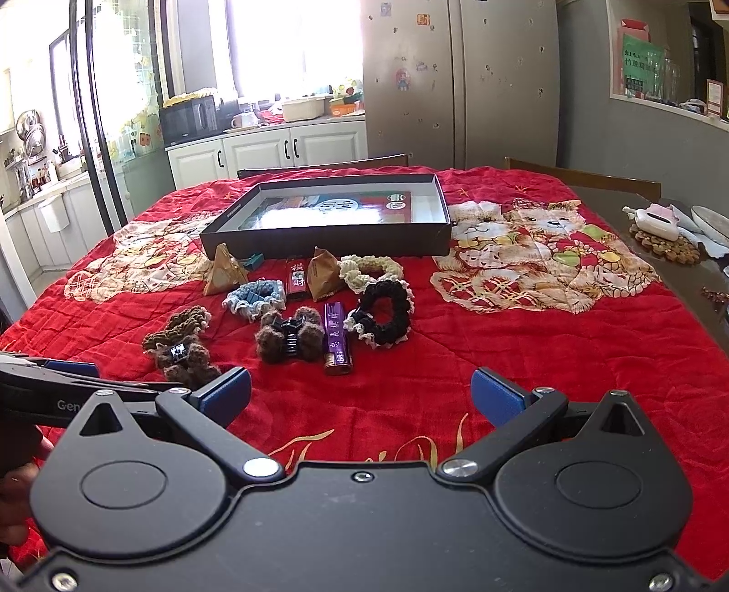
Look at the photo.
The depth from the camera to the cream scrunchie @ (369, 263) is 359 mm.
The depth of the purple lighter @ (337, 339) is 271 mm.
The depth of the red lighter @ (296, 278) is 356 mm.
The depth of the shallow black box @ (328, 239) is 394 mm.
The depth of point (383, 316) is 306 mm.
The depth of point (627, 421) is 63 mm.
